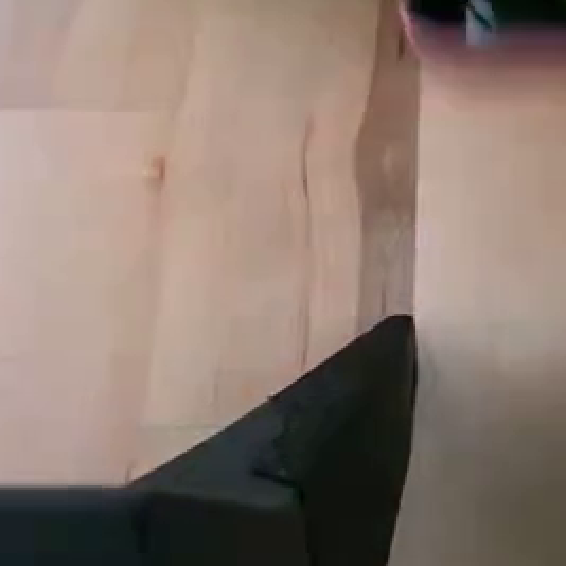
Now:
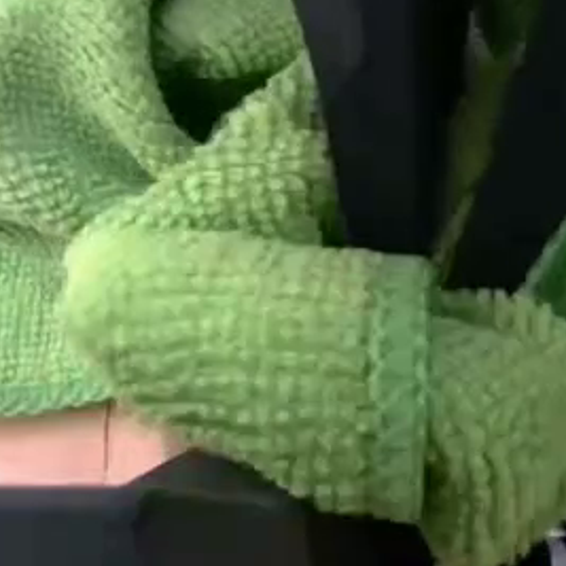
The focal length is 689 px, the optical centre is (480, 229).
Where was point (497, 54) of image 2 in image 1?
moved
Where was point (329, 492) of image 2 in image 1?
on the gripper
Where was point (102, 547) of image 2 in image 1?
on the gripper
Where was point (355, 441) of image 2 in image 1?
moved
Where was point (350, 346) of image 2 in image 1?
moved
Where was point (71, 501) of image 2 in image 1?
on the gripper
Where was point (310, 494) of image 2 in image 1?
on the gripper
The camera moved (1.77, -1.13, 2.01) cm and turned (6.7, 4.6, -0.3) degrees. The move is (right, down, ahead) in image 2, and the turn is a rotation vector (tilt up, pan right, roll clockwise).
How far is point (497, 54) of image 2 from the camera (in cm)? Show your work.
Same point in image 1: it moved, so can't triangulate
Depth ≈ 8.0 cm
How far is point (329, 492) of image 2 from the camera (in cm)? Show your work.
Same point in image 1: it moves with the camera, so can't triangulate
Depth ≈ 6.0 cm
